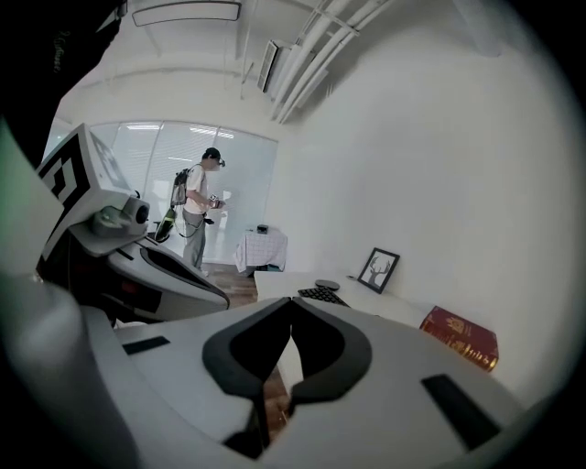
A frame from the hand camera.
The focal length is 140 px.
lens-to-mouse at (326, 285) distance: 1.8 feet
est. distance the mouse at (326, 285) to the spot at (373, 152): 2.8 feet
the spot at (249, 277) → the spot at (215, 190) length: 5.1 feet
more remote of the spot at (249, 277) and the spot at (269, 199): the spot at (269, 199)
